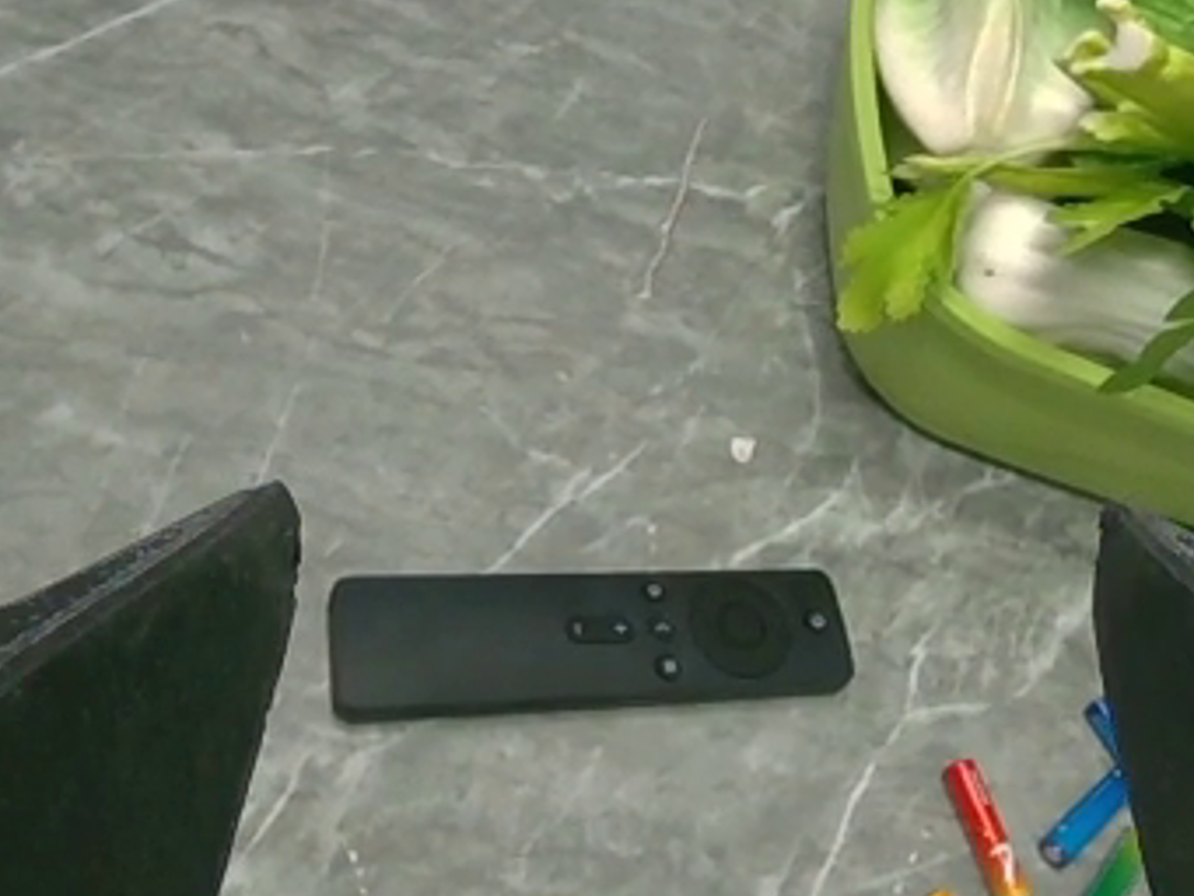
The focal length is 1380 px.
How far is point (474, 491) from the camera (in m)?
0.411
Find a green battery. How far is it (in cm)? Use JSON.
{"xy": [1108, 894], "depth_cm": 40.1}
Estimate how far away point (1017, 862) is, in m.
0.398
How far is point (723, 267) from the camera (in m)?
0.506
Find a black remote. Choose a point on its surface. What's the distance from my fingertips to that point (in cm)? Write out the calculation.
Where the fingertips would meet: at (693, 532), depth ≈ 14.9 cm
Black remote: at (639, 638), depth ≈ 39.0 cm
Forward = object depth − fingertip depth = 39.0 − 14.9 = 24.1 cm
Right of the fingertips ≈ -2.5 cm
Down from the fingertips ≈ 5.9 cm
Distance = √(forward² + right² + down²) = √(24.1² + (-2.5)² + 5.9²) = 24.9 cm
